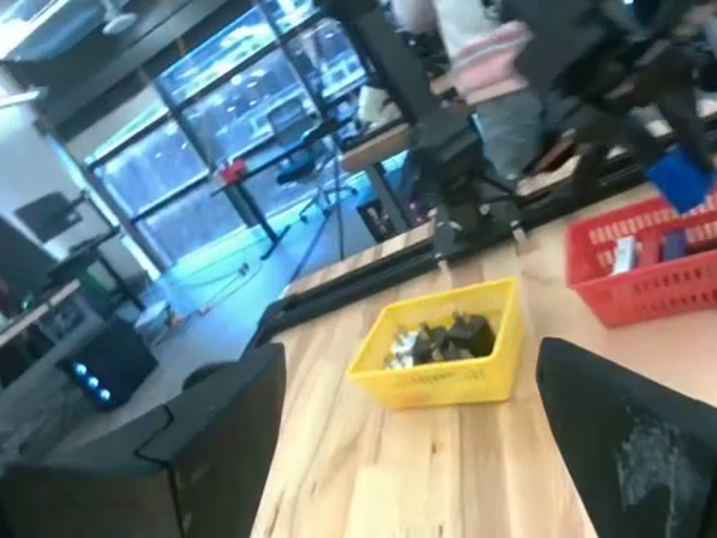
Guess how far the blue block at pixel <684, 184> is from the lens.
I'd say 30.7 cm.
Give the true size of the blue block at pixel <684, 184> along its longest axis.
I'd say 3.6 cm.
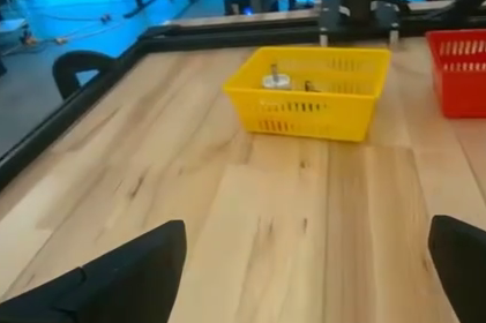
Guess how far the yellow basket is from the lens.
I'd say 35.4 cm.
